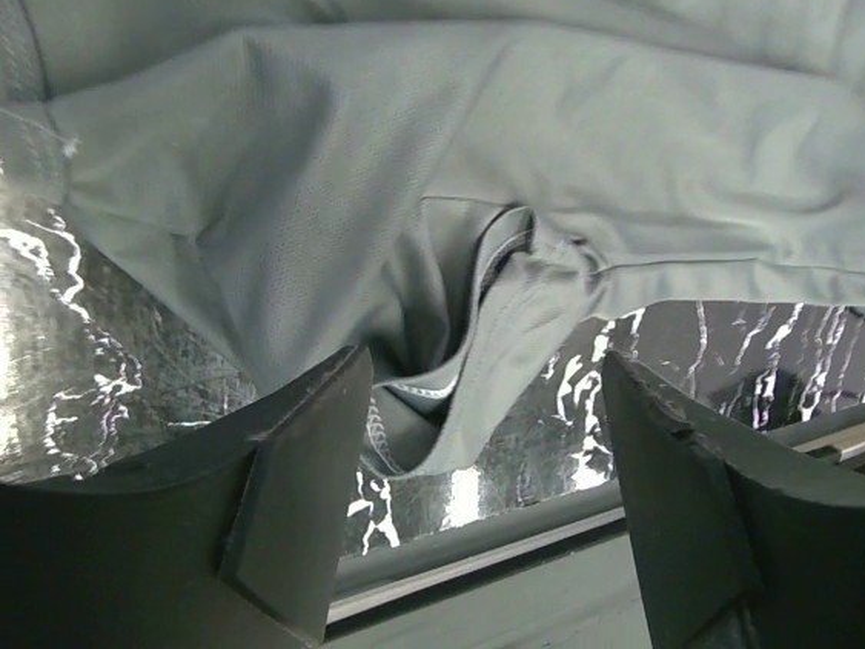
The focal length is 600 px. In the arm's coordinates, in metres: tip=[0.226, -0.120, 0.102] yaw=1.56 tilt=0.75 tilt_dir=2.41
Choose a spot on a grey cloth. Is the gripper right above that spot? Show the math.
Grey cloth: at (432, 137)
Spot straight below the gripper: (376, 280)
Offset right in the image ≈ 0.013 m
Offset up in the image ≈ 0.049 m
Image right, in the arm's axes = (cos(yaw), sin(yaw)) = (cos(1.56), sin(1.56)) = (0.011, 1.000)
Image up, in the arm's axes = (-sin(yaw), cos(yaw)) = (-1.000, 0.011)
Move = offset right × image right + offset up × image up = 0.013 × (0.011, 1.000) + 0.049 × (-1.000, 0.011) = (-0.049, 0.014) m
New position = tip + move = (0.226, -0.120) + (-0.049, 0.014) = (0.177, -0.106) m
Length of the move = √((-0.049)² + 0.014²) = 0.051 m
Lined up (within 0.02 m)? 0.051 ≥ 0.02, so no
